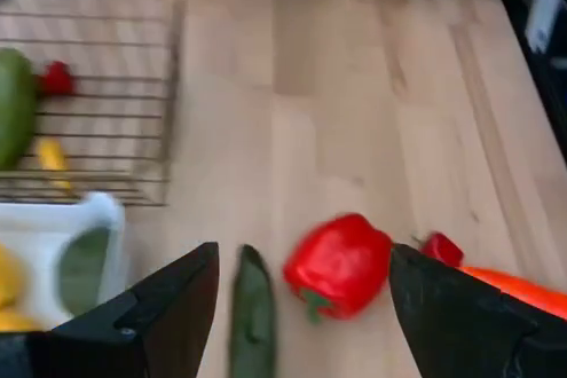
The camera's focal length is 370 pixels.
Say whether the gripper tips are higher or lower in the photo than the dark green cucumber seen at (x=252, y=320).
In the photo, the gripper tips appear higher than the dark green cucumber seen at (x=252, y=320).

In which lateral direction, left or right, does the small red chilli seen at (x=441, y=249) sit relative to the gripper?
Pretty sure it's right.

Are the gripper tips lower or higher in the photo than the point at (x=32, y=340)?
In the photo, the gripper tips appear higher than the point at (x=32, y=340).

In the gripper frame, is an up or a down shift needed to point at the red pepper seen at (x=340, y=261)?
To aim directly at the red pepper seen at (x=340, y=261), the end effector must shift, in its own frame, down.

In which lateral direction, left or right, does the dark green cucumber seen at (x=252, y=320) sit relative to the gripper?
Pretty sure it's left.

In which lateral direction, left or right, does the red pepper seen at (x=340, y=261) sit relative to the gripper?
Pretty sure it's right.

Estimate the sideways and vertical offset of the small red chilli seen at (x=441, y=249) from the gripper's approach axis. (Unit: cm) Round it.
It's 14 cm to the right and 10 cm down.

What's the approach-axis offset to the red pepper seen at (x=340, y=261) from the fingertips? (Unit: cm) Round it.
Something like 14 cm.

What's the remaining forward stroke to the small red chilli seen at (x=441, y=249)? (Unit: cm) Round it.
20 cm from the fingertips.

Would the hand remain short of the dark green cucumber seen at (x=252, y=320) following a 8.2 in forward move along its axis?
No

